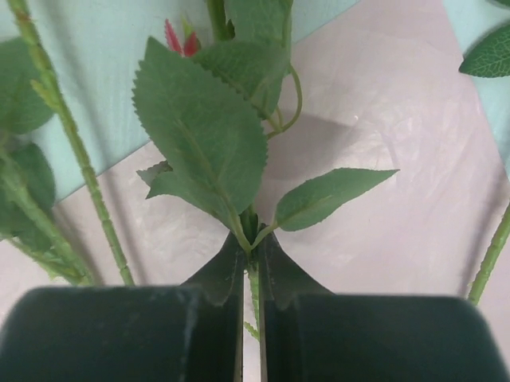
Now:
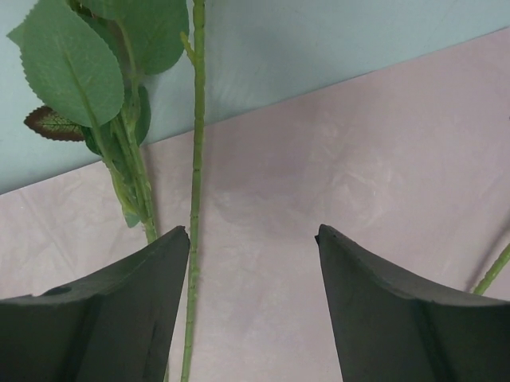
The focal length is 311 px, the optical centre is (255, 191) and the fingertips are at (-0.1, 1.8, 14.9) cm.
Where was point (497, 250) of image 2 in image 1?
[490, 231]
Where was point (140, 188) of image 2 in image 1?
[61, 249]
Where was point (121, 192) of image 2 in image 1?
[41, 259]
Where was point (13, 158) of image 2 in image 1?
out of view
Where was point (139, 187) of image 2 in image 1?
[59, 249]
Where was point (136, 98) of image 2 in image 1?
[11, 164]
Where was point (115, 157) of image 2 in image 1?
[22, 227]
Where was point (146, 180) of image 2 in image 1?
[63, 240]
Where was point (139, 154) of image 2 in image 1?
[54, 214]
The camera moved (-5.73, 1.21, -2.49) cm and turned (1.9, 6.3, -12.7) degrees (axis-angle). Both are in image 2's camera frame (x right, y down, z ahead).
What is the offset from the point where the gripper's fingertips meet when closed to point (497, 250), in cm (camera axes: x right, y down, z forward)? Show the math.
In image 1: (490, 231)
Lens distortion: small
With the camera's turn undone = (490, 231) rotated by (-1.9, -6.3, 12.7) degrees = (428, 282)
Parallax in x = 428 - 497 = -69 px
Pixels from centre = 428 - 255 = 173 px
Depth = (focal length × move right - pixels from centre × move ahead) / parallax = (311 × (-5.73) - 173 × (-2.49)) / (-69) = (-1782.03 - (-430.77)) / (-69) = -1351.26 / (-69) = 19.6 cm
Right of the camera ≈ 15.6 cm
Down from the camera ≈ 3.8 cm
Offset = (right, down, depth) - fingertips = (15.6, 3.8, 19.6) - (-0.1, 1.8, 14.9) = (15.7, 2.0, 4.7) cm
Would the fingertips close on that exact spot? no
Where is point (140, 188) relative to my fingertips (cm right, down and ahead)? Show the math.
In image 1: (61, 249)
Lens distortion: small
With the camera's turn undone = (61, 249) rotated by (-1.9, -6.3, 12.7) degrees = (-1, 213)
Parallax in x = -1 - 140 = -141 px
Pixels from centre = -1 - 255 = -256 px
Depth = (focal length × move right - pixels from centre × move ahead) / parallax = (311 × (-5.73) - (-256) × (-2.49)) / (-141) = (-1782.03 - 637.44) / (-141) = -2419.47 / (-141) = 17.2 cm
Right of the camera = (x - centre x) × depth / focal length = (140 - 255) × 17.2 / 311 = -6.4 cm
Down from the camera = (y - centre y) × depth / focal length = (188 - 191) × 17.2 / 311 = -0.2 cm
Offset = (right, down, depth) - fingertips = (-6.4, -0.2, 17.2) - (-0.1, 1.8, 14.9) = (-6.3, -2.0, 2.3) cm
Would the fingertips close on that exact spot? no
